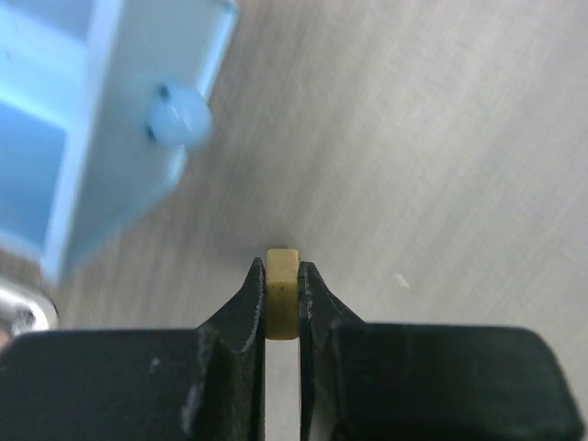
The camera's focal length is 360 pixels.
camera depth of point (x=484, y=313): 6.7 inches
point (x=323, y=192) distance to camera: 6.0 inches
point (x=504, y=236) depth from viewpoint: 6.1 inches
